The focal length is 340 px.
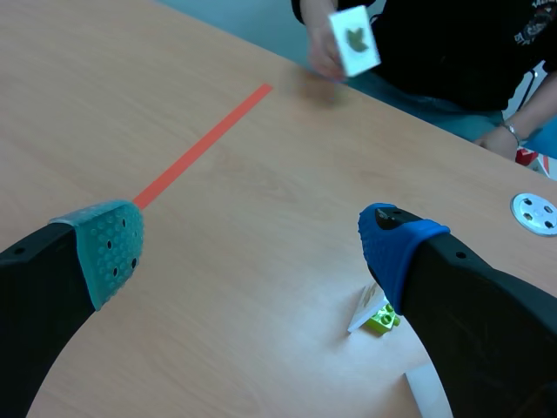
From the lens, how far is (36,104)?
0.502m

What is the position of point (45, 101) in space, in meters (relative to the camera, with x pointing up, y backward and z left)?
(0.160, -0.508, 0.361)

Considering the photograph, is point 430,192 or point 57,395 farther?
point 430,192

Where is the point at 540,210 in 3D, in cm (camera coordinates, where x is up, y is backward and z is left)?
(-0.5, -50.6, -38.5)

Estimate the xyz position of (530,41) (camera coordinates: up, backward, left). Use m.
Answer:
(0.343, -0.695, -0.510)

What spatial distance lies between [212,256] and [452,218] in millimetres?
334

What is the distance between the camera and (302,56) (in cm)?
114.3

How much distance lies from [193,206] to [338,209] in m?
0.191

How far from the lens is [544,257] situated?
460 millimetres

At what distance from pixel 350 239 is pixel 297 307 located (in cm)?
11.5

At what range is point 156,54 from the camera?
0.610 m

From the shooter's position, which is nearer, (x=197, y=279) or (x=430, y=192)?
(x=197, y=279)

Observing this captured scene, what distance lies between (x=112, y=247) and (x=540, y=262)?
533mm

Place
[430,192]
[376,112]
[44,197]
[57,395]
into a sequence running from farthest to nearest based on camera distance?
[376,112]
[430,192]
[44,197]
[57,395]

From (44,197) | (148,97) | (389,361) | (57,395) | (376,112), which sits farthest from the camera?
(376,112)

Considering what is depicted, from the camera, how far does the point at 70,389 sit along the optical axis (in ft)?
1.006

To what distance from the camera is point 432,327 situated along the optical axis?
0.089 m

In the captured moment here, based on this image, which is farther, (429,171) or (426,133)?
(426,133)

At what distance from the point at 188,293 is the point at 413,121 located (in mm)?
468

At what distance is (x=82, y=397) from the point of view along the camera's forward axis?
305 mm

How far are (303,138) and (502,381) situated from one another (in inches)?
19.22

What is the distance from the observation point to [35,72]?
0.541 metres

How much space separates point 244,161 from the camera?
489 mm
